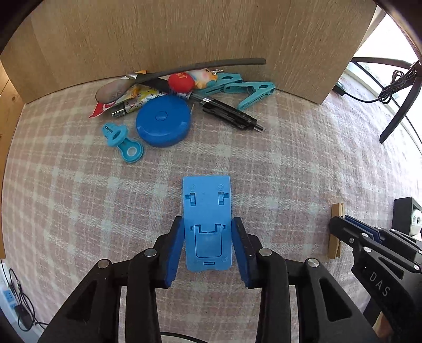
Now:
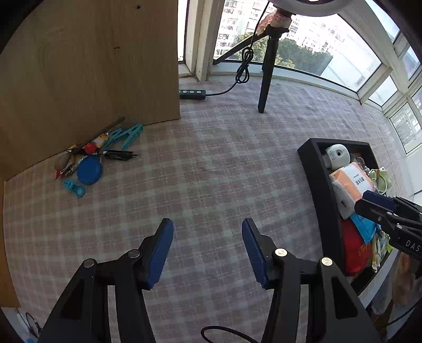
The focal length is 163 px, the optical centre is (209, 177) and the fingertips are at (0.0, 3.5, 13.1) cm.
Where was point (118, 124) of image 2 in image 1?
[242, 66]
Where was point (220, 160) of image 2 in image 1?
[352, 186]
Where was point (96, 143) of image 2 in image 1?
[196, 79]
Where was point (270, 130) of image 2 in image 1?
[385, 167]
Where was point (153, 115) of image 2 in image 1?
[295, 82]
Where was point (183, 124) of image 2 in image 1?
[323, 115]
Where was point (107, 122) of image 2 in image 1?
[224, 55]
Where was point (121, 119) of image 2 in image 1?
[253, 59]
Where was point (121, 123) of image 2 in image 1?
[247, 67]
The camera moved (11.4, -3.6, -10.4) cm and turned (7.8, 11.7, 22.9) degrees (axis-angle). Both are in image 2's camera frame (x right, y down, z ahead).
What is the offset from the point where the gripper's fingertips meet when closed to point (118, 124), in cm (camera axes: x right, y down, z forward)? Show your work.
Match in image 1: (242, 66)
Lens distortion: too large to triangulate
Depth by eye: about 24.2 cm
Right of the camera: about -16.0 cm
Down from the camera: about -9.3 cm
From the fingertips = (right, down, depth) - fingertips = (-16.0, -9.3, 24.2) - (0.0, 3.5, 13.1) = (-16.0, -12.8, 11.1) cm
If I closed now, would that point be between the fingertips? no
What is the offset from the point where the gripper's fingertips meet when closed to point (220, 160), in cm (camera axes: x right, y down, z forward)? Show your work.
Match in image 1: (352, 186)
Lens distortion: too large to triangulate
Depth by eye: about 27.6 cm
Right of the camera = (x - centre x) * depth / focal length = (220 - 209) * 27.6 / 163 = 1.9 cm
Down from the camera = (y - centre y) * depth / focal length = (160 - 177) * 27.6 / 163 = -2.9 cm
From the fingertips = (right, down, depth) - fingertips = (1.9, -2.9, 27.6) - (0.0, 3.5, 13.1) = (1.9, -6.4, 14.5) cm
If I closed now, would that point be between the fingertips? no
